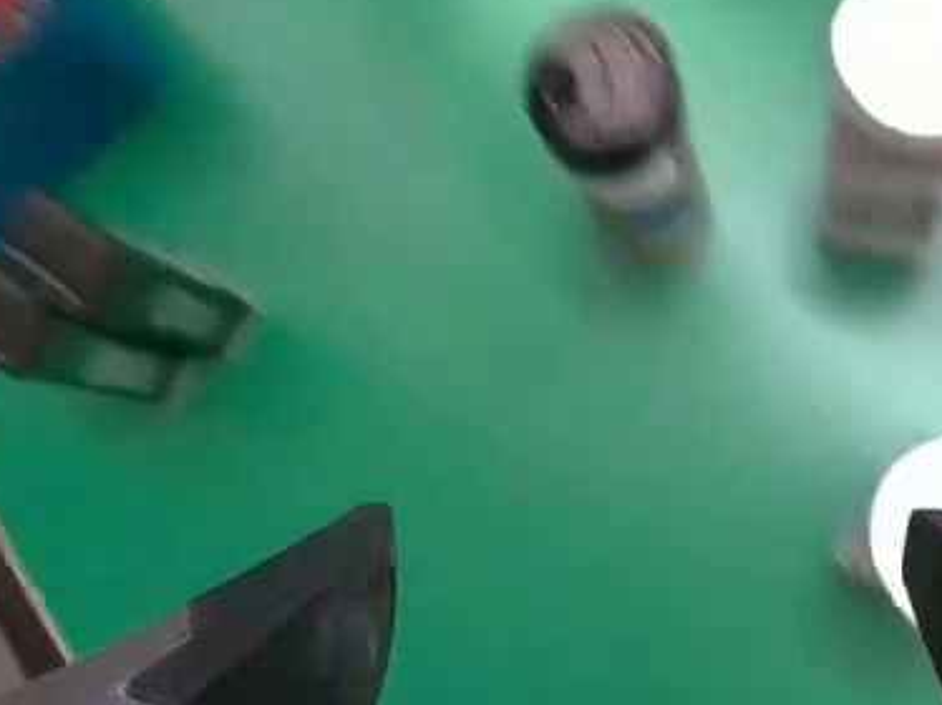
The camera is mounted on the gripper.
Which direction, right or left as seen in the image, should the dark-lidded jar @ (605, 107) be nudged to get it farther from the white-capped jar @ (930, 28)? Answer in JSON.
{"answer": "left"}
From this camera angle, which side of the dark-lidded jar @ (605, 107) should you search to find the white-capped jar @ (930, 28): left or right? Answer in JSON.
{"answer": "right"}
